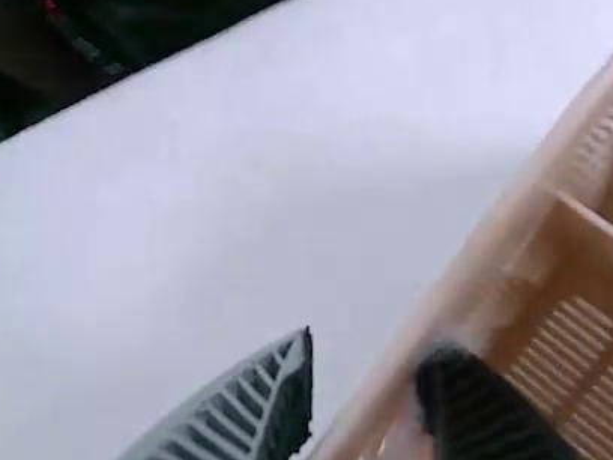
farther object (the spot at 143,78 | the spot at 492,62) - the spot at 143,78
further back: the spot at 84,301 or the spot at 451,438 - the spot at 84,301
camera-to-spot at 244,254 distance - 315 millimeters
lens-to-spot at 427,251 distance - 288 millimeters
